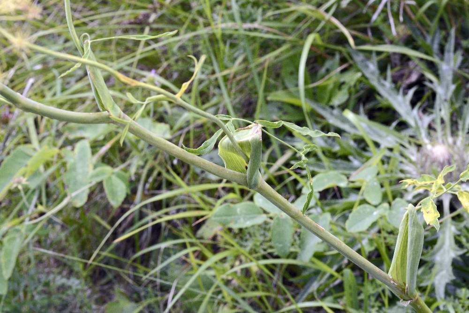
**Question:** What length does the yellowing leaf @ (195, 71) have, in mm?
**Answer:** Somewhere around 32 mm.

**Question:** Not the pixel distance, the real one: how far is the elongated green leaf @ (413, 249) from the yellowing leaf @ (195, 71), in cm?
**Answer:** About 19.9 cm apart.

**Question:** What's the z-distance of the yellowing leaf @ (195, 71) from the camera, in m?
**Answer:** The depth is 0.449 m.

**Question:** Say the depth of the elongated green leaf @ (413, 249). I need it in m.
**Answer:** 0.484 m.

